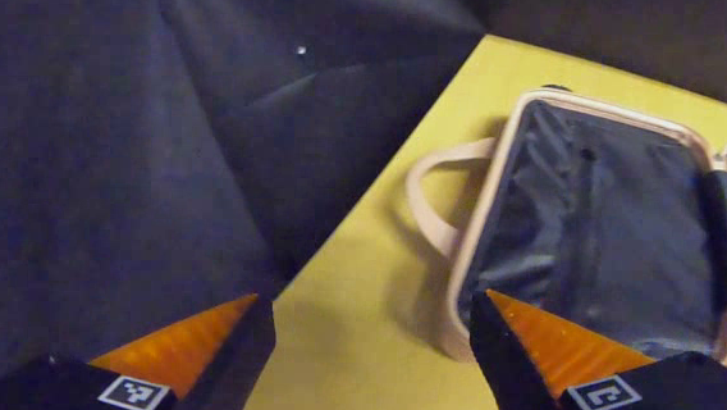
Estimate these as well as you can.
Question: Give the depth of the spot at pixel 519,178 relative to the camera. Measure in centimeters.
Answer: Approx. 32.9cm.

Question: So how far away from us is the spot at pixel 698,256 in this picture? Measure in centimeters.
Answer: Approx. 26.4cm.

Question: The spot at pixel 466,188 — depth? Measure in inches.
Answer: Approx. 14.9in.

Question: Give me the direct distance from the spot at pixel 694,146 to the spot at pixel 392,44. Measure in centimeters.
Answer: Approx. 42.3cm.

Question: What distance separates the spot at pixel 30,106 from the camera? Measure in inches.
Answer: Approx. 11.2in.

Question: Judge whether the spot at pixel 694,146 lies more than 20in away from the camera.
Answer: No.

